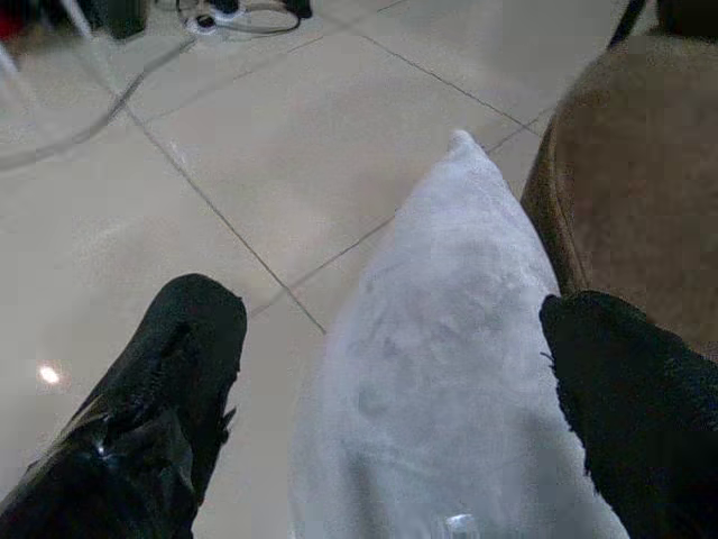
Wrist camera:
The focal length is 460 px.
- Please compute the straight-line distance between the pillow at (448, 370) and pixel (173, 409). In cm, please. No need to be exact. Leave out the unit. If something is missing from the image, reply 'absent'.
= 12
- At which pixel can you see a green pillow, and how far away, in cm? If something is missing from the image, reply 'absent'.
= absent
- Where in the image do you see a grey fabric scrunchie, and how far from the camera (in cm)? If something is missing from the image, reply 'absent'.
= absent
